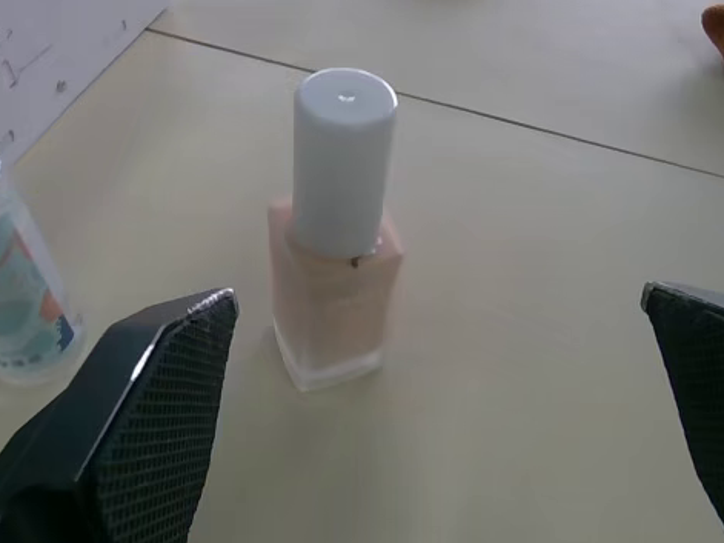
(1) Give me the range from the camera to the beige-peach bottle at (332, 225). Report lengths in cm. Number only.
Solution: 16.0
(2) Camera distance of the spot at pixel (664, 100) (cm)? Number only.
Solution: 35.0
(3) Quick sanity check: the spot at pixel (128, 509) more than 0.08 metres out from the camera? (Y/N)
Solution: N.
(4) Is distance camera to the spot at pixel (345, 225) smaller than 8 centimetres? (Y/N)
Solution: N.
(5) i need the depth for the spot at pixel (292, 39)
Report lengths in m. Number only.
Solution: 0.353
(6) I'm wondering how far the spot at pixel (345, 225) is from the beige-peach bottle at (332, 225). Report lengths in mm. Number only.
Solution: 3
